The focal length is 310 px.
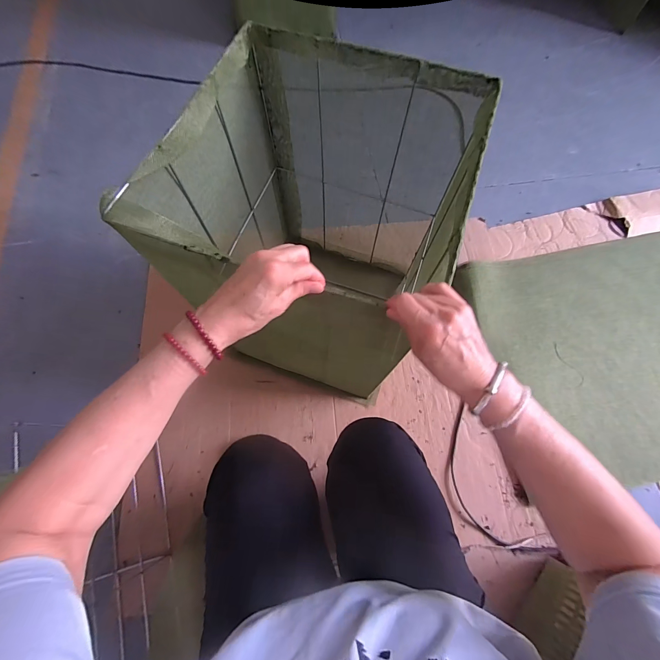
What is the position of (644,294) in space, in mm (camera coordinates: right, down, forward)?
(944, -107, 944)

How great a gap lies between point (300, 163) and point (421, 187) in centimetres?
28.0

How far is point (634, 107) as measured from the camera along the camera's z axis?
121.6cm

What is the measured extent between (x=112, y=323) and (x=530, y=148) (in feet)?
5.114

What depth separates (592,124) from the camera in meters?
1.183

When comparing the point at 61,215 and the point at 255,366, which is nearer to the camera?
the point at 255,366

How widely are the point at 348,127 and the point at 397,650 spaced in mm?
729

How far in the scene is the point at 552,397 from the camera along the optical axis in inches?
32.75

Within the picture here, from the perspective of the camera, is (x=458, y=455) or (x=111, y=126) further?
(x=111, y=126)

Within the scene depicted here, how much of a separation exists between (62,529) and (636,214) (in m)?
1.536

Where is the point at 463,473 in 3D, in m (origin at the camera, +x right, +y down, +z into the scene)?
(0.334, 0.358, 0.787)

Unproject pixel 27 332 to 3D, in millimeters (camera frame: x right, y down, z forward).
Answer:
(-891, 8, 925)

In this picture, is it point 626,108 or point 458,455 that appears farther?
point 626,108

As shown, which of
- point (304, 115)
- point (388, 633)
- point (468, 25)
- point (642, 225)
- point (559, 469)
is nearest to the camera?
point (388, 633)

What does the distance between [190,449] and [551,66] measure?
1.972 metres

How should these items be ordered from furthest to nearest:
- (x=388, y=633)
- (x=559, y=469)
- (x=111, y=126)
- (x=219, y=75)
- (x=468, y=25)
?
(x=468, y=25)
(x=111, y=126)
(x=219, y=75)
(x=559, y=469)
(x=388, y=633)

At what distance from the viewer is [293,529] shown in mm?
408

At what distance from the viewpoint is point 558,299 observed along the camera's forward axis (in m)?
0.951

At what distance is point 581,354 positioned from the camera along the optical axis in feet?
2.881

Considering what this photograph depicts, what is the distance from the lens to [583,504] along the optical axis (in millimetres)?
279

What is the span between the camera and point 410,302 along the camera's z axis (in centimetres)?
30.9

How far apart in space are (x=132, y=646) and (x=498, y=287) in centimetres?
125.2

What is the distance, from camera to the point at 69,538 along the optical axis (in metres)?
0.241
